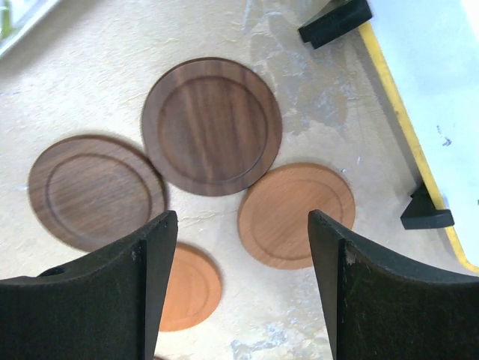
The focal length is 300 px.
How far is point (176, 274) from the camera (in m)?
0.231
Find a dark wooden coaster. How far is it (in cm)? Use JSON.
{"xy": [212, 127], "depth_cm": 18.7}
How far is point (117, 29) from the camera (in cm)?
16.5
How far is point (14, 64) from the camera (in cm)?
16.7
